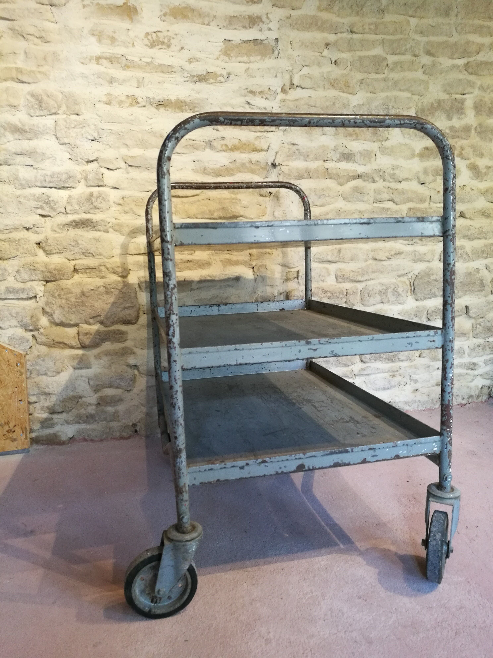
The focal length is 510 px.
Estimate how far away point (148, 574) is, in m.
1.018
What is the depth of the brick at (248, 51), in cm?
203.6
